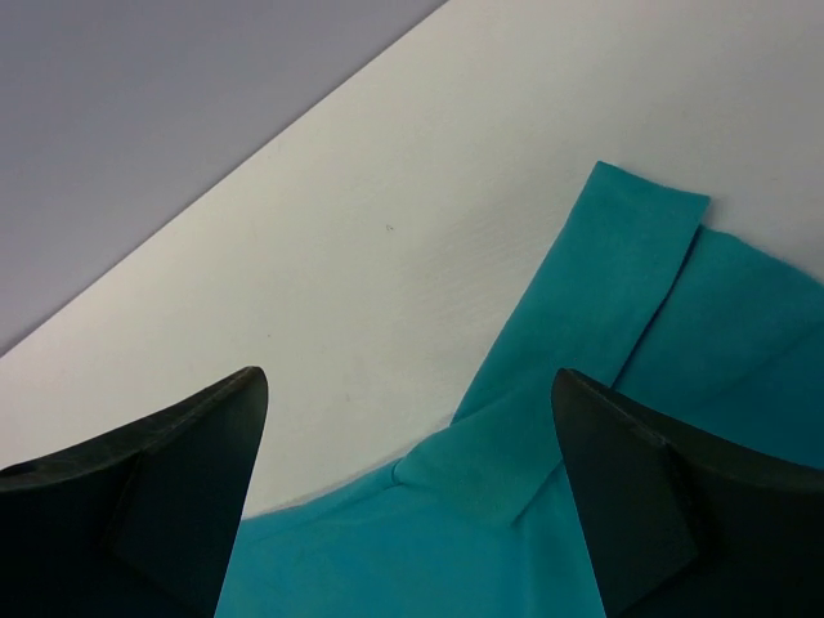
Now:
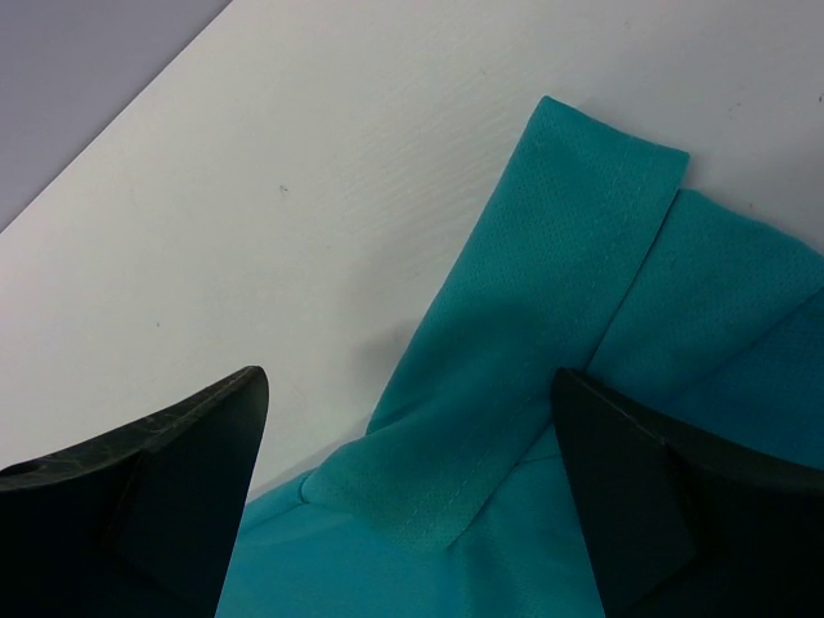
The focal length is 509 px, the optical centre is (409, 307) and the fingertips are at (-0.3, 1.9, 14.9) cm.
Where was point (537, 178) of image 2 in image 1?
[591, 220]
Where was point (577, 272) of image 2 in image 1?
[618, 294]
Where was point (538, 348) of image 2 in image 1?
[584, 357]
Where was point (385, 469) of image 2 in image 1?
[463, 453]
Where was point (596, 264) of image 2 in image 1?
[634, 288]
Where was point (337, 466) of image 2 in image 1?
[425, 451]
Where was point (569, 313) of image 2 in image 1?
[609, 330]
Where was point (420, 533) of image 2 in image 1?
[490, 509]
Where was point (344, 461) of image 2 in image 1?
[430, 447]
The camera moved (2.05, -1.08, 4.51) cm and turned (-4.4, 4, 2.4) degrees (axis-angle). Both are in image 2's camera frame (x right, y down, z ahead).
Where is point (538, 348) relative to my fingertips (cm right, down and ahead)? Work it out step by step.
Match in image 1: (584, 357)
Lens distortion: small
Without the rotation = (584, 357) rotated by (4.4, -4, -2.4) degrees = (546, 311)
Parallax in y = 311 − 348 = -37 px
Pixels from centre = 311 − 307 = 4 px
Depth = (focal length × move down − pixels from centre × move ahead) ÷ parallax = (509 × (-1.08) − 4 × 4.51) ÷ (-37) = (-549.72 − 18.04) ÷ (-37) = -567.76 ÷ (-37) = 15.3 cm
Right of the camera = (x − centre x) × depth ÷ focal length = (538 − 409) × 15.3 ÷ 509 = 3.9 cm
Down from the camera = (y − centre y) × depth ÷ focal length = (348 − 307) × 15.3 ÷ 509 = 1.2 cm
From the fingertips = (right, down, depth) − fingertips = (3.9, 1.2, 15.3) − (-0.3, 1.9, 14.9) = (4.2, -0.7, 0.4) cm
Between the fingers? maybe
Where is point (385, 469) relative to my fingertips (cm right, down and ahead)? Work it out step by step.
Match in image 1: (463, 453)
Lens distortion: small
Without the rotation = (463, 453) rotated by (4.4, -4, -2.4) degrees = (432, 409)
Parallax in y = 409 − 469 = -60 px
Pixels from centre = 409 − 307 = 102 px
Depth = (focal length × move down − pixels from centre × move ahead) ÷ parallax = (509 × (-1.08) − 102 × 4.51) ÷ (-60) = (-549.72 − 460.02) ÷ (-60) = -1009.74 ÷ (-60) = 16.8 cm
Right of the camera = (x − centre x) × depth ÷ focal length = (385 − 409) × 16.8 ÷ 509 = -0.8 cm
Down from the camera = (y − centre y) × depth ÷ focal length = (469 − 307) × 16.8 ÷ 509 = 5.3 cm
From the fingertips = (right, down, depth) − fingertips = (-0.8, 5.3, 16.8) − (-0.3, 1.9, 14.9) = (-0.5, 3.4, 1.9) cm
Between the fingers? no
